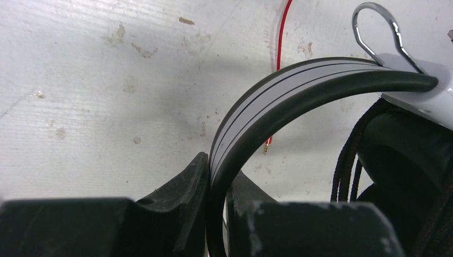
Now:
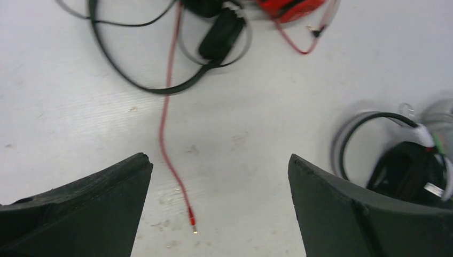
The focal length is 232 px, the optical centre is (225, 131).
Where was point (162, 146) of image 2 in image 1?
[279, 24]
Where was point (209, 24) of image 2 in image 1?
out of view
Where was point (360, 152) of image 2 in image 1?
hidden
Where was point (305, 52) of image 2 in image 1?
out of view
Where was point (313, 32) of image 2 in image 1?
out of view
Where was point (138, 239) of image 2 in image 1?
[201, 137]
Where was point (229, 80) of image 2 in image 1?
out of view
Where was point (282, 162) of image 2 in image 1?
hidden
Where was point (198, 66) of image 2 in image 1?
out of view
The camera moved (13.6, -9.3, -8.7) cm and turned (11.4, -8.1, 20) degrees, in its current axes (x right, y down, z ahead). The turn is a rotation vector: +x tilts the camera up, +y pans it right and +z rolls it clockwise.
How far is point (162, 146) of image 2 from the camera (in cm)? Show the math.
Match in image 1: (279, 24)
Lens distortion: small
Corrected for the turn = (279, 24) rotated by (-11.4, 8.1, -20) degrees = (278, 56)
Disparity in x = 278 - 162 = 116 px
Pixels from centre = 278 - 225 = 53 px
Depth = (focal length * move right - pixels from centre * move ahead) / disparity = (232 * 13.6 - 53 * (-8.7)) / 116 = (3155.2 - (-461.1)) / 116 = 3616.3 / 116 = 31.2 cm
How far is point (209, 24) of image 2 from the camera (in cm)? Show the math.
Match in image 1: out of view, so can't triangulate
Estimated depth: about 31.7 cm
